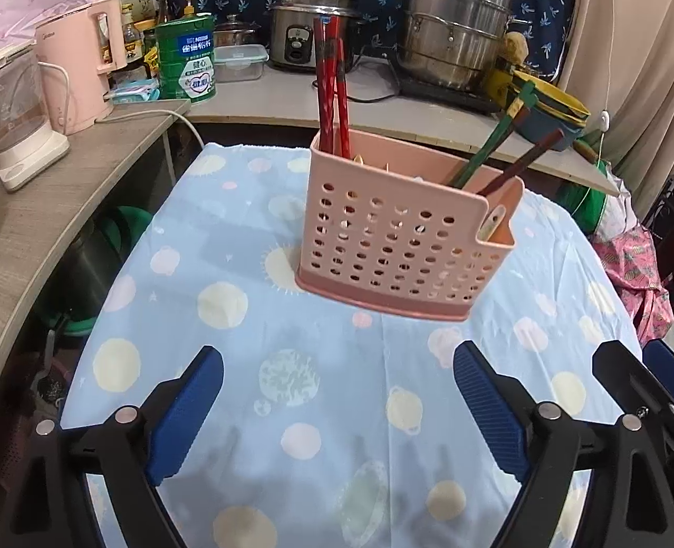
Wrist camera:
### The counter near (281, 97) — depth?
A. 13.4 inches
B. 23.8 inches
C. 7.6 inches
B

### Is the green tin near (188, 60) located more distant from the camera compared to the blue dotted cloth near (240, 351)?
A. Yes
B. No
A

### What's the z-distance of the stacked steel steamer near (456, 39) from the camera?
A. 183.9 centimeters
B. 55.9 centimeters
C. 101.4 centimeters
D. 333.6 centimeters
B

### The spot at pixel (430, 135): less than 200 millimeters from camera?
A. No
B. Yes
A

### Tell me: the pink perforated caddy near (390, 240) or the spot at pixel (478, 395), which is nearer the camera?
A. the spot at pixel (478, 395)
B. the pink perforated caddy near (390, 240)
A

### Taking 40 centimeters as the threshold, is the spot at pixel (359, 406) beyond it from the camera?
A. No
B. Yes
A

